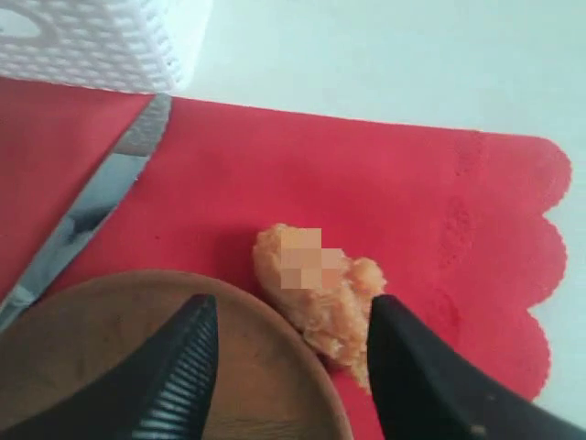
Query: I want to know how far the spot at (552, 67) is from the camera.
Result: about 20.9 centimeters
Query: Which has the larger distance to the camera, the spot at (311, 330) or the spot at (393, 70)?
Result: the spot at (393, 70)
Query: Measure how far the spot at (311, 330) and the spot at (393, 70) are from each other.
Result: about 12.5 centimeters
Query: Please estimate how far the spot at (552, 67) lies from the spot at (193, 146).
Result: about 16.7 centimeters
